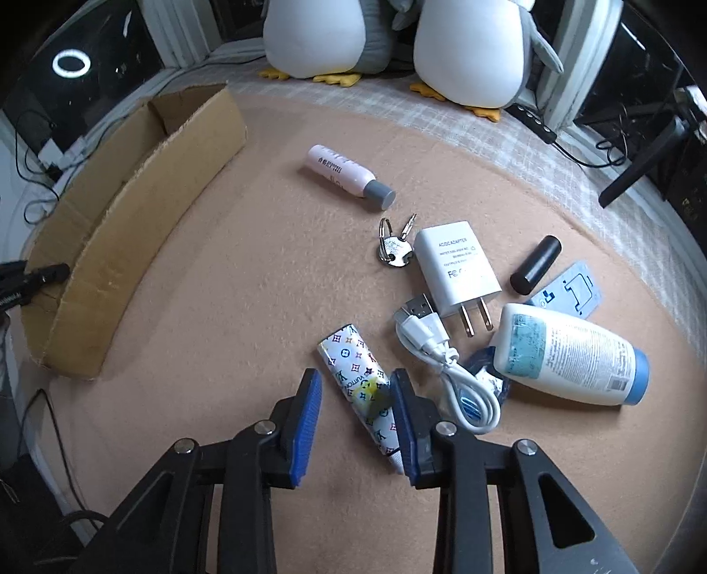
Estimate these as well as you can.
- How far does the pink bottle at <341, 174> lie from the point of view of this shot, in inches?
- 6.6 in
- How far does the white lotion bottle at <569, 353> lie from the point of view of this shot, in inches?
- 4.3 in
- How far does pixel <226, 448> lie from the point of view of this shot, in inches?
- 2.8 in
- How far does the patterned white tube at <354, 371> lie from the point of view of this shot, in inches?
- 5.1 in
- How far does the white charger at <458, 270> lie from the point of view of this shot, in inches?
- 5.3 in
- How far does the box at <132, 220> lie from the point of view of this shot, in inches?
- 5.1 in
